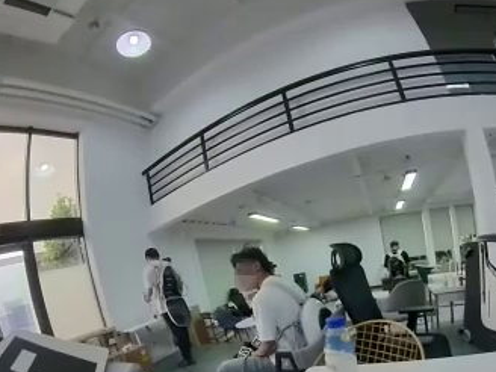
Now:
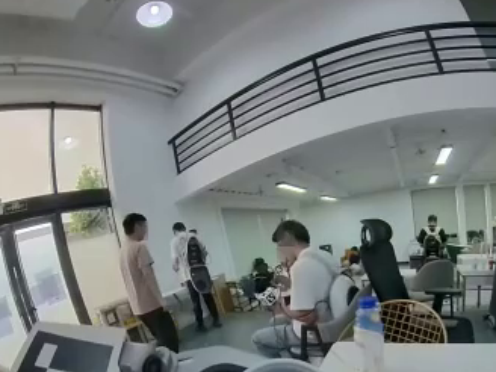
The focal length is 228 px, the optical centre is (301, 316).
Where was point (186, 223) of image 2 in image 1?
[160, 250]
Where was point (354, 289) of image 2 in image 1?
[326, 312]
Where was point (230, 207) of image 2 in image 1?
[204, 239]
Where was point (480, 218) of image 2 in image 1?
[446, 239]
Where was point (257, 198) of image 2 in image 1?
[231, 229]
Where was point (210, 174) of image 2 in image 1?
[184, 205]
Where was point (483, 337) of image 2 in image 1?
[460, 351]
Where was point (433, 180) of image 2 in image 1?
[399, 206]
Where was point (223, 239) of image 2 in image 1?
[196, 270]
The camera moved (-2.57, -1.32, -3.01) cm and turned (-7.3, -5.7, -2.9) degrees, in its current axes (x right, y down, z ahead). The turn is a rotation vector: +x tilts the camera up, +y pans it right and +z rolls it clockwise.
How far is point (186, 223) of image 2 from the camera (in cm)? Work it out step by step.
Same point in image 1: (160, 250)
Lens distortion: too large to triangulate
Depth ~ 399.2 cm
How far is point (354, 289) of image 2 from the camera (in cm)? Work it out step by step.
Same point in image 1: (326, 312)
Lens distortion: small
With the camera's turn undone = (326, 312) rotated by (7.3, 5.7, 2.9) degrees = (351, 284)
Shift in y = 284 - 289 = -5 px, too small to triangulate
Depth ~ 125.0 cm
